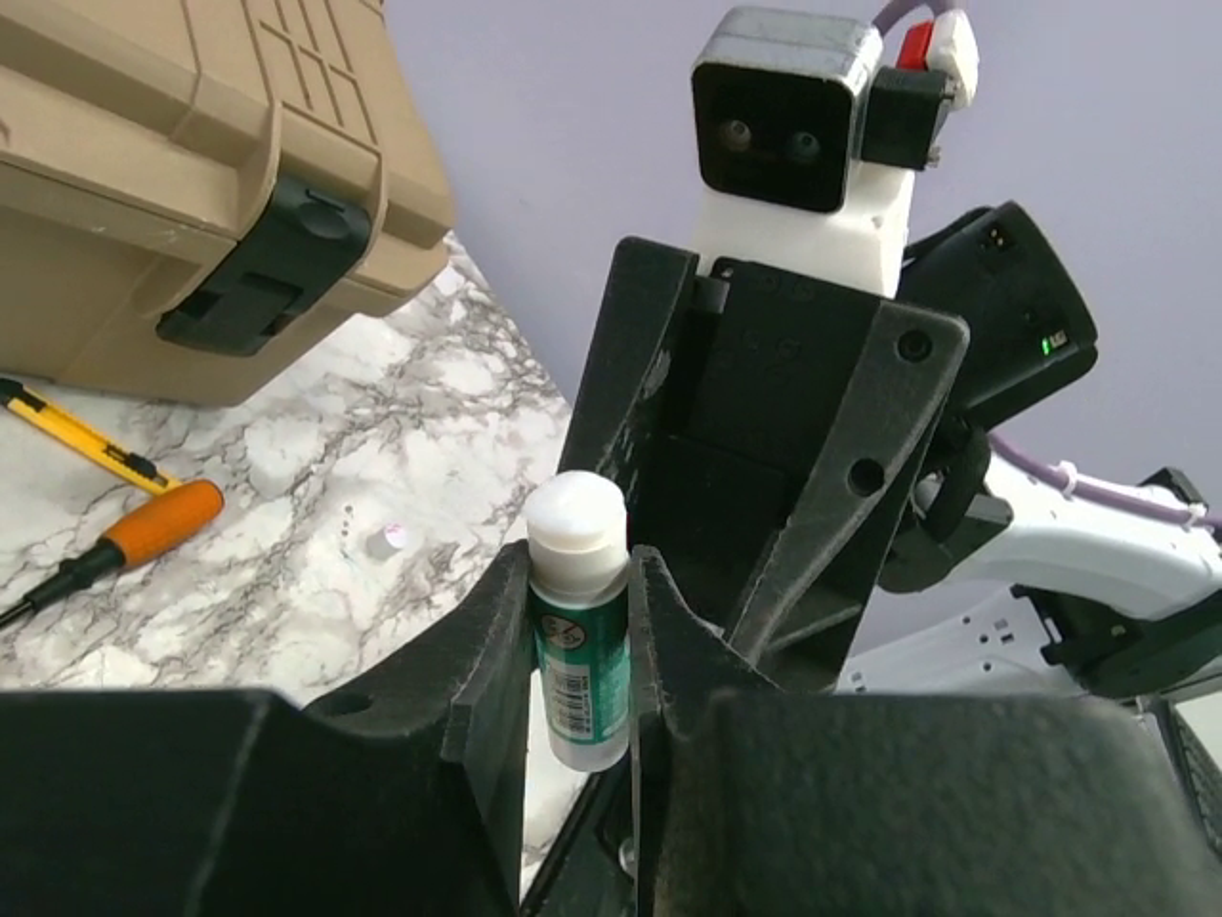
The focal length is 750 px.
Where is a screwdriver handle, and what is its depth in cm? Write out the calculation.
Location: (172, 516)
Endpoints: (120, 551), (217, 487)
Span in the image = √((217 − 120)² + (551 − 487)²) = 116 px
Physical span ≈ 6.0 cm
Depth = focal length × physical span ÷ span in the image = 750 × 6.0 ÷ 116 = 38.8 cm
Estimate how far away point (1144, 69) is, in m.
0.610
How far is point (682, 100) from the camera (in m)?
0.742
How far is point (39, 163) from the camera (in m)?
0.248
